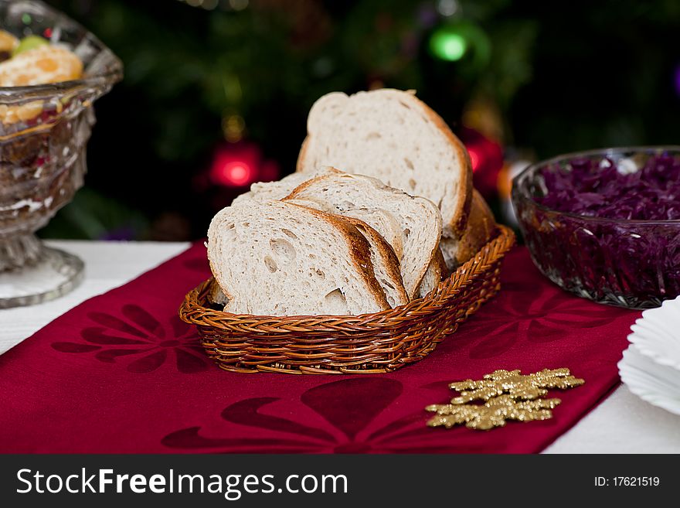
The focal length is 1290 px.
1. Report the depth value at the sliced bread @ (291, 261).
84.0 centimeters.
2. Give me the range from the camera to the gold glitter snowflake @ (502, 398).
76.5 centimeters.
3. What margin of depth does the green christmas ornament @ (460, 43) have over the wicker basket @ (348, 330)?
42.2 centimeters.
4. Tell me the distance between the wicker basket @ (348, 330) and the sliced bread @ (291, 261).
7.2 centimeters.
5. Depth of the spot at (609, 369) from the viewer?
79.8 centimeters.
